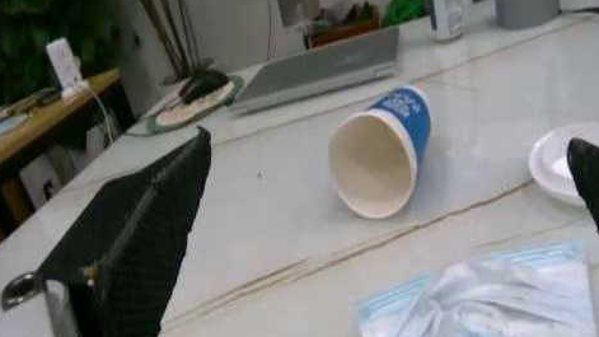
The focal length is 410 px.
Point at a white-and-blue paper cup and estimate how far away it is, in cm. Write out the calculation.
Pixel: (378, 146)
Edge pixels: (334, 136), (420, 161)
Span in pixels = √((420 - 334)² + (161 - 136)²) = 90 px
Actual span ≈ 8.7 cm
Depth = focal length · actual span / span in pixels = 410 · 8.7 / 90 = 39.6 cm
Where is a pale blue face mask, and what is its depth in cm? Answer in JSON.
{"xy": [510, 314], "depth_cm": 28.8}
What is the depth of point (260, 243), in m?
0.444
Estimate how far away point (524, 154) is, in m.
0.422
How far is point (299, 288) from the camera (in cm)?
37.5
